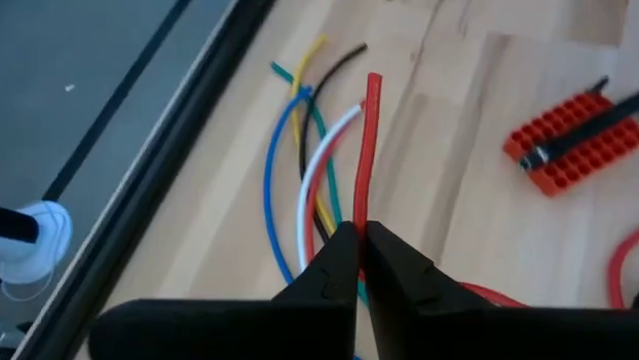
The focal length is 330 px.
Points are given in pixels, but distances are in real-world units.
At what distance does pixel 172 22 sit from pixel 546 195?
1.784 meters

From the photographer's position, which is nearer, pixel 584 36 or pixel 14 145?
pixel 584 36

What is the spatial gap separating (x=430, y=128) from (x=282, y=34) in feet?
0.507

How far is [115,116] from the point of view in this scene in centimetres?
142.3

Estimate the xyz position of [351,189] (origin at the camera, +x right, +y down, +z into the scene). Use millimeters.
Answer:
(22, 7, 226)

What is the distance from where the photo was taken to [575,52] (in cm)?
23.4

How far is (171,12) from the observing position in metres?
1.608

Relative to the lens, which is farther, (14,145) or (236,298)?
(14,145)

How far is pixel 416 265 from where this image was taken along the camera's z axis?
2.84 inches

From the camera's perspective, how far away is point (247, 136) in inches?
10.15

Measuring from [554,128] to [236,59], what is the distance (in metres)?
0.243

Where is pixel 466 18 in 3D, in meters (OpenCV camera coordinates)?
(0.118, -0.129, 0.263)

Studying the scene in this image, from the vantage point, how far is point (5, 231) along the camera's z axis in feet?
3.435

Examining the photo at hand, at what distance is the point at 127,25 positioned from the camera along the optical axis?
5.347ft

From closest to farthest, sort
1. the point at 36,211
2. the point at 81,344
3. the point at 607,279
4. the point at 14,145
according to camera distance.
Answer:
the point at 607,279
the point at 81,344
the point at 36,211
the point at 14,145

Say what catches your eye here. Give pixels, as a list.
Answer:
- cords (317, 156)

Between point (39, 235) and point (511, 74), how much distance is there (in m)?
1.465

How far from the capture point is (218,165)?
253 millimetres
